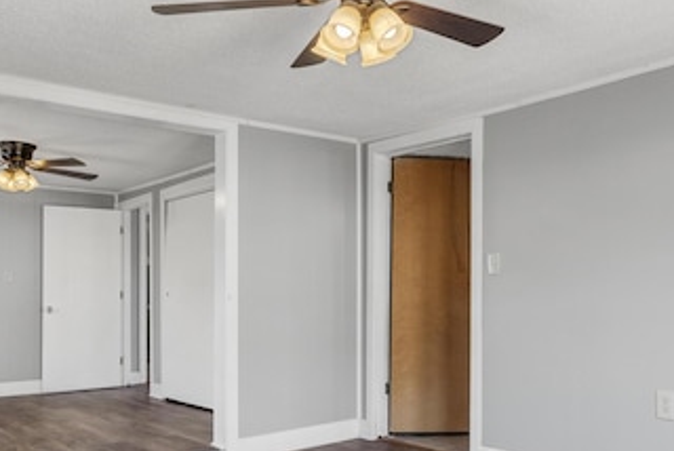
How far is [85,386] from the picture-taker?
23.3 feet

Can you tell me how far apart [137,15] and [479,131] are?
220cm

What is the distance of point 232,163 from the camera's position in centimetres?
437

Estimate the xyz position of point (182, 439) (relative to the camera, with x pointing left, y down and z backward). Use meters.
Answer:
(1.14, 1.58, -4.59)

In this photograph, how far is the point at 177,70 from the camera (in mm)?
3459

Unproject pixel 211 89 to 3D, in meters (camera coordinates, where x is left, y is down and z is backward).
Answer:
(0.71, -0.76, -3.78)

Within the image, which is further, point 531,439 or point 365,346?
point 365,346

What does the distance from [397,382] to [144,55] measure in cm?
292

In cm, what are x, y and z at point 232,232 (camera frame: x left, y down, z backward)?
(69, 6, -433)

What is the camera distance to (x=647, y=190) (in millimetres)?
3255

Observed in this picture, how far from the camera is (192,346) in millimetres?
6143

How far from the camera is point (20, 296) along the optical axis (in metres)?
6.93

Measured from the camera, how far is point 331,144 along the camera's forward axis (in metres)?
4.88

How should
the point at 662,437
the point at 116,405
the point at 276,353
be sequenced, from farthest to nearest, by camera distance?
the point at 116,405
the point at 276,353
the point at 662,437

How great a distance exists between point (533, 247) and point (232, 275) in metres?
1.95

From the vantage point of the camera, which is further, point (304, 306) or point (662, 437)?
point (304, 306)

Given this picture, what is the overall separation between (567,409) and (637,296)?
0.75 metres

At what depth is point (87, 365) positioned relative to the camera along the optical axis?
7130 millimetres

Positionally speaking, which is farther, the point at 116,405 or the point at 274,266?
the point at 116,405

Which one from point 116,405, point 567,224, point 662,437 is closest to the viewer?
point 662,437

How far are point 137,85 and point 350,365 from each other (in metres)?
2.45

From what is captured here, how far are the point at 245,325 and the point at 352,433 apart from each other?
48.4 inches

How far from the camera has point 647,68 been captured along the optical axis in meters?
3.30
